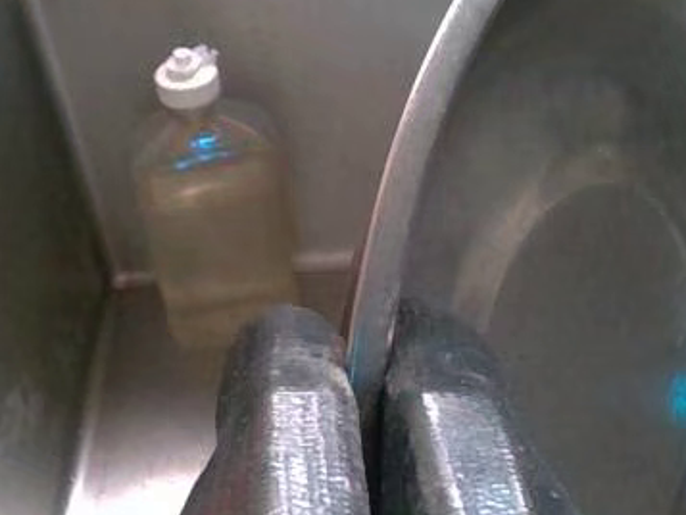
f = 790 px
> Now determine: the small bottle seen at (x=208, y=210) or point (x=587, y=412), which is farther from the camera?
A) point (x=587, y=412)
B) the small bottle seen at (x=208, y=210)
B
> How far into the scene is point (x=143, y=381), counting from the camera?
A) 28 centimetres
B) 20 centimetres
C) 14 centimetres
D) 41 centimetres
D
> How far is point (x=27, y=473) from where the picture was taken?
A) 48 centimetres
B) 21 centimetres
C) 31 centimetres
C
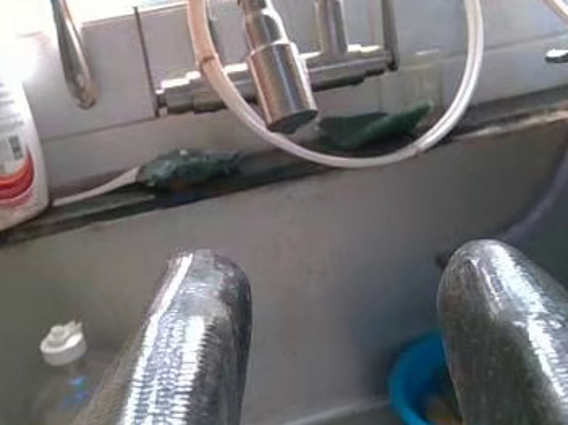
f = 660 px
> Now determine: point (x=266, y=396) or point (x=295, y=118), which is farther from the camera?
A) point (x=266, y=396)
B) point (x=295, y=118)
A
> How far into the scene is point (x=382, y=47), counting from the camera?
A) 23 centimetres
B) 109 centimetres
C) 50 centimetres
D) 238 centimetres
C
> How far is point (x=170, y=248) from where the picture was taken?
A) 103 centimetres
B) 10 centimetres
C) 22 centimetres
D) 47 centimetres
D
